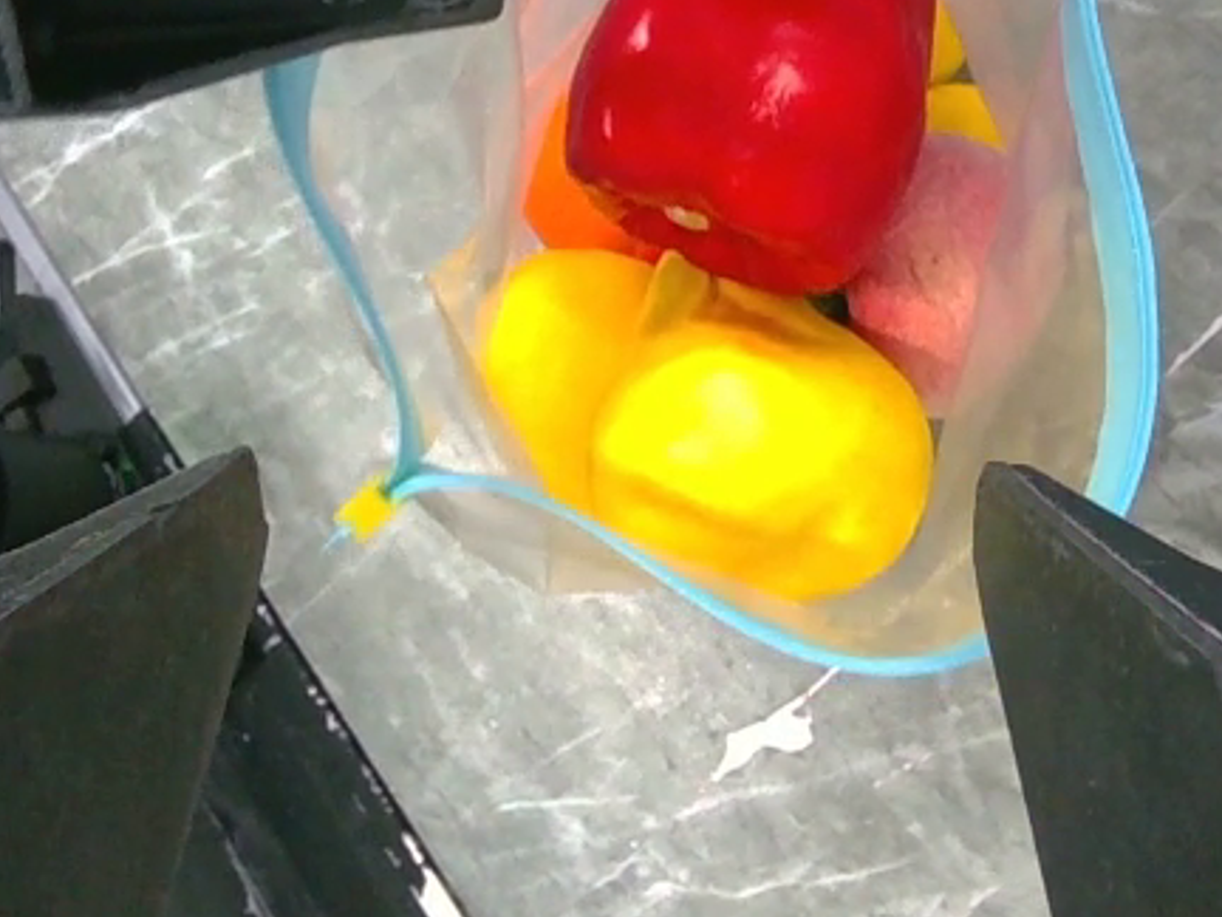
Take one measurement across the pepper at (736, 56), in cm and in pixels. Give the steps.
Real size ≈ 6.5 cm
Endpoints: (608, 2), (921, 134)
Apparent size = sqrt((921 - 608)^2 + (134 - 2)^2) = 340 px
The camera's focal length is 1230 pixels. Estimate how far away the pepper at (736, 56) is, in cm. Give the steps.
Distance from the camera = focal length * real size / apparent size = 1230 * 6.5 / 340 = 23.5 cm
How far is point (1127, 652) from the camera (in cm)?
10.0
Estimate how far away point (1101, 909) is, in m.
0.106
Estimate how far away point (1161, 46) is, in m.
0.384
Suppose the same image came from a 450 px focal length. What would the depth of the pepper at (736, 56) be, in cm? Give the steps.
Distance from the camera = focal length * real size / apparent size = 450 * 6.5 / 340 = 8.6 cm
